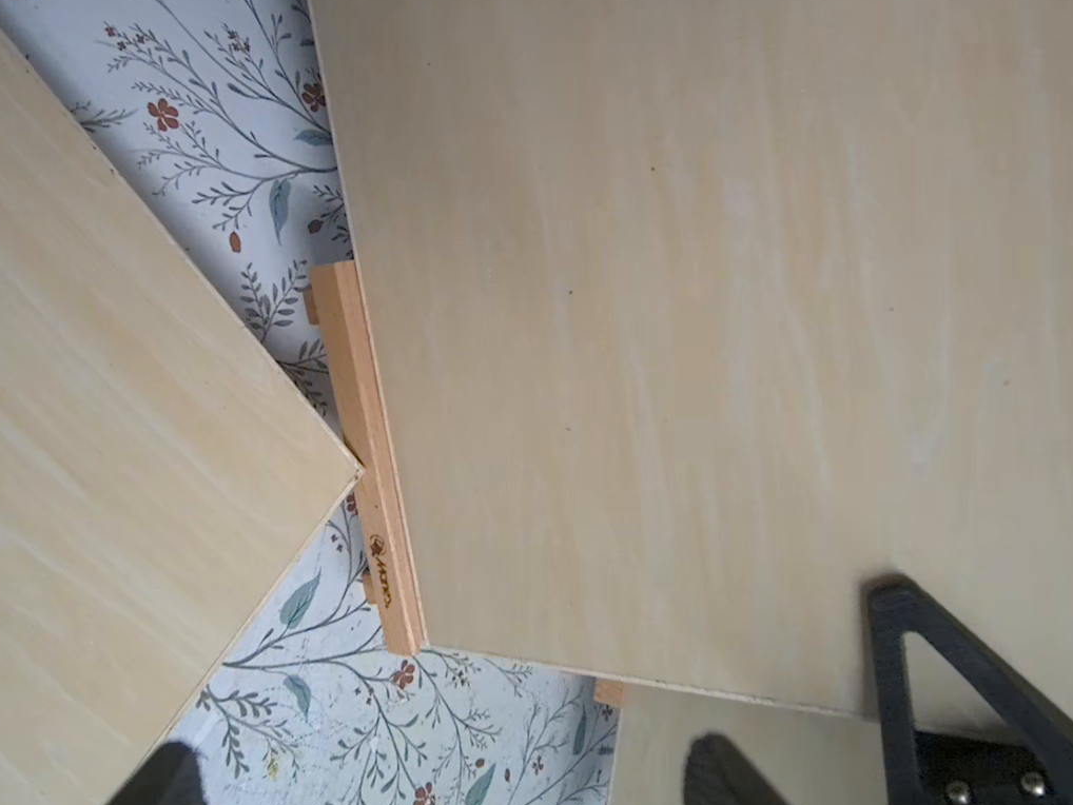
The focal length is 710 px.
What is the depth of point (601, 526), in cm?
29.1
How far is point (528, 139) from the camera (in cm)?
26.9
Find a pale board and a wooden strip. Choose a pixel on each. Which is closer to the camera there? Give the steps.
Pale board: pixel (765, 44), depth ~ 22.0 cm
Wooden strip: pixel (336, 281), depth ~ 32.8 cm
Depths: 22.0 < 32.8
Answer: pale board
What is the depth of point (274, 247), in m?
0.378
